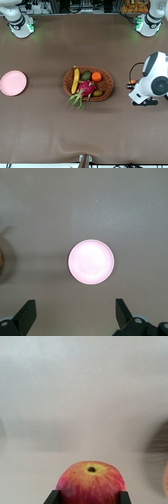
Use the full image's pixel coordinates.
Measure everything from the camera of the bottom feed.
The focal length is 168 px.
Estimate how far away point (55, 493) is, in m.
0.15
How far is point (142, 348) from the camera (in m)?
0.27
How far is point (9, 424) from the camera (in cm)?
35.1
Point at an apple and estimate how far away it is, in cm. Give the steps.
Position in the image: (90, 498)
Endpoints: (61, 500), (118, 500)
Size in pixels = 118 − 61 = 57 px
True size ≈ 5.0 cm
Distance from the camera = focal length × true size / size in pixels = 168 × 5.0 / 57 = 14.7 cm
